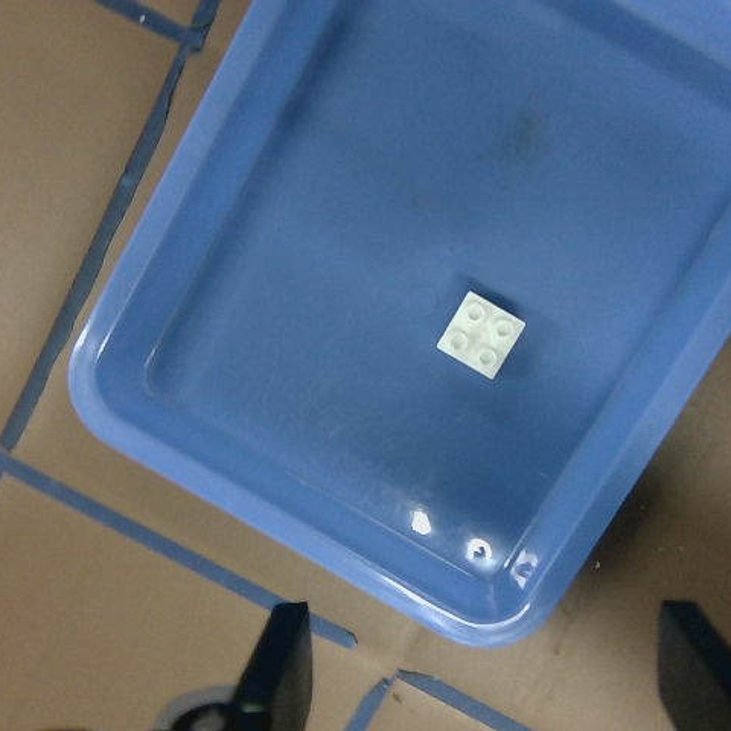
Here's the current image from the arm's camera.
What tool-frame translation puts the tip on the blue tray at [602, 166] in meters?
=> 0.069 to the right, 0.135 up and 0.207 forward
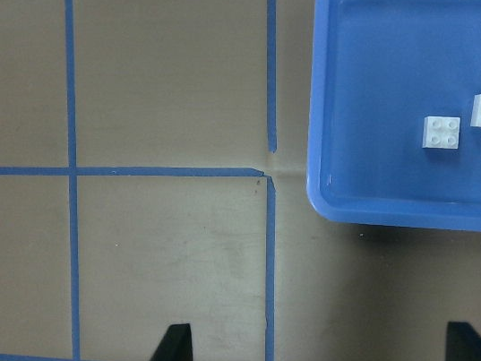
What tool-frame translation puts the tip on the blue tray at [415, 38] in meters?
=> 0.120 to the right, 0.174 up and 0.307 forward
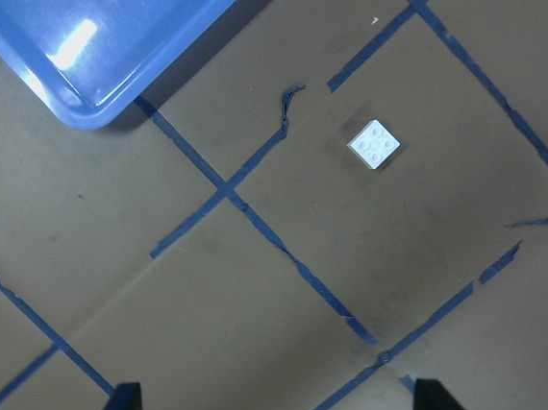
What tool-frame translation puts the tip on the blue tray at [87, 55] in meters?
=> 0.157 to the left, 0.192 up and 0.280 forward
